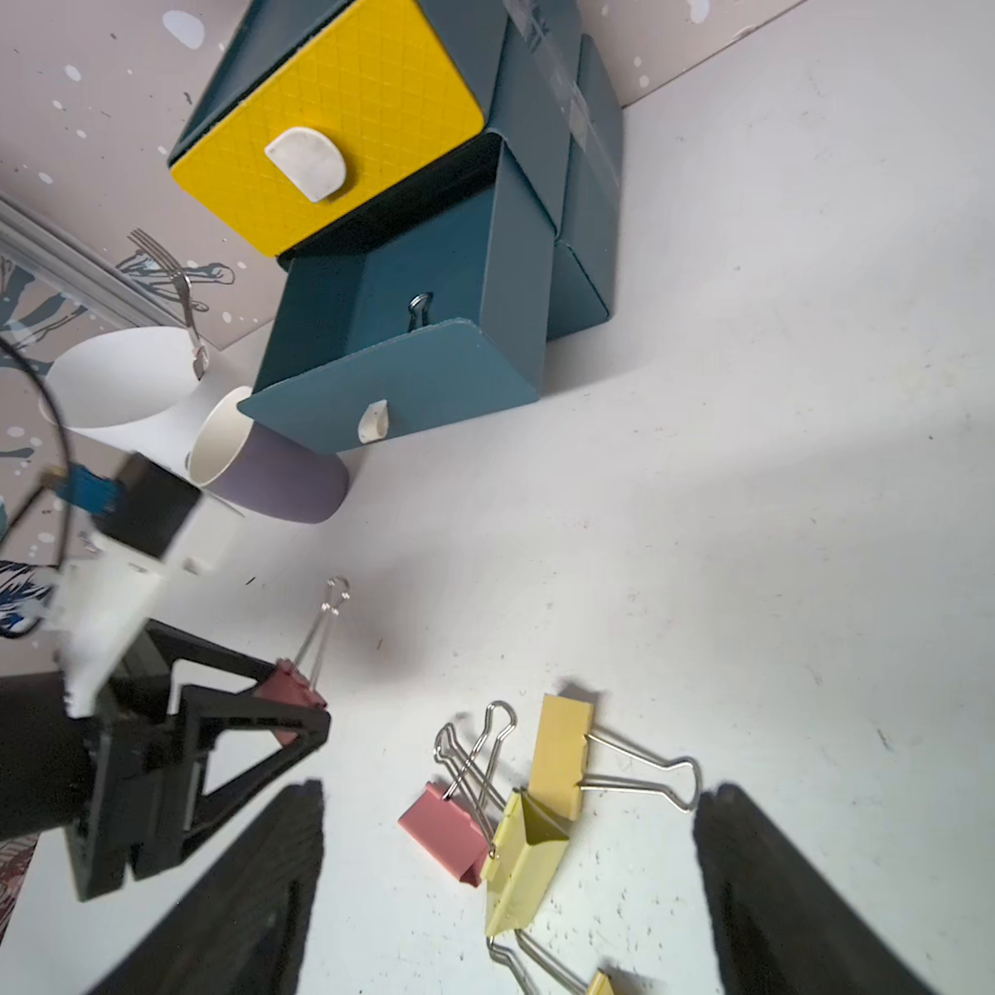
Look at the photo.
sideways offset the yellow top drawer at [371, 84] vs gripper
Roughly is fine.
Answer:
Around 0.07 metres left.
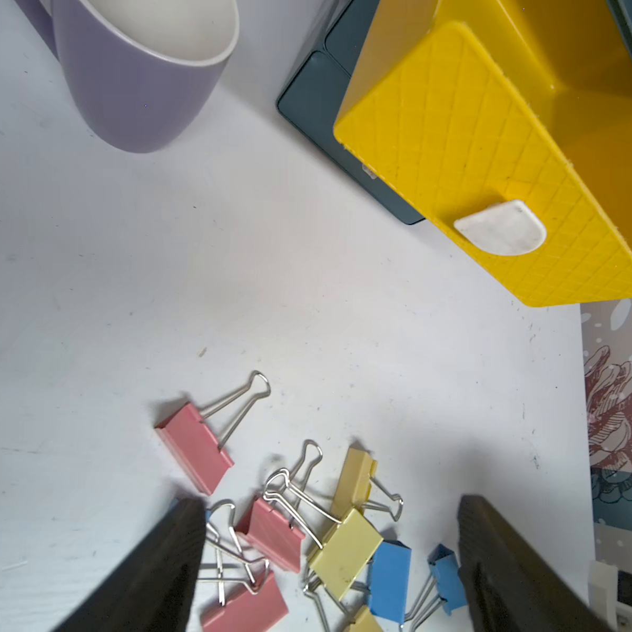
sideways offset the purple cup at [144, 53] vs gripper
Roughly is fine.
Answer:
Around 0.08 metres left.
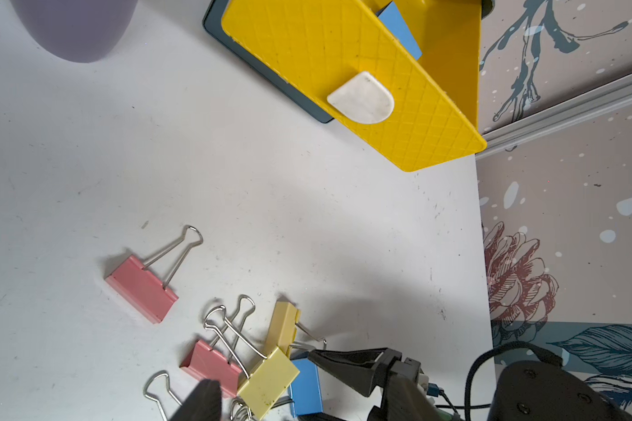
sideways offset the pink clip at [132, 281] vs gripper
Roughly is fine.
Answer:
Around 0.14 metres left.
